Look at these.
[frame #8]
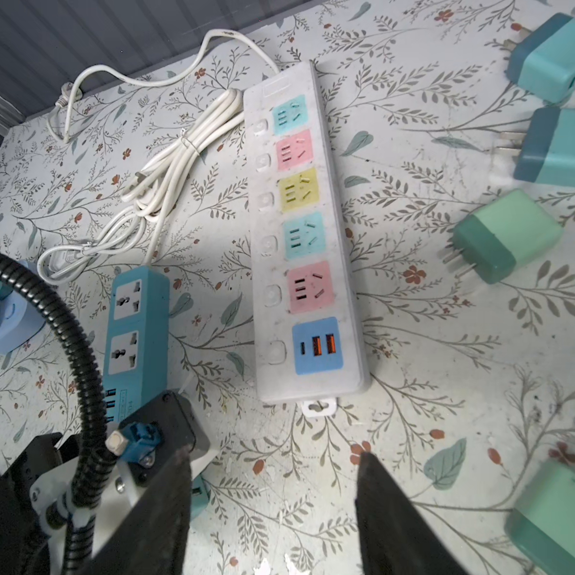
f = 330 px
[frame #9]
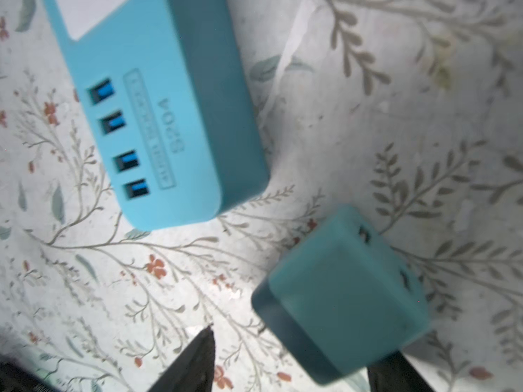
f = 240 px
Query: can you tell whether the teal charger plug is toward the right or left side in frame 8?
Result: Right
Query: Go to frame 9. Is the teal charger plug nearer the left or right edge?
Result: Left
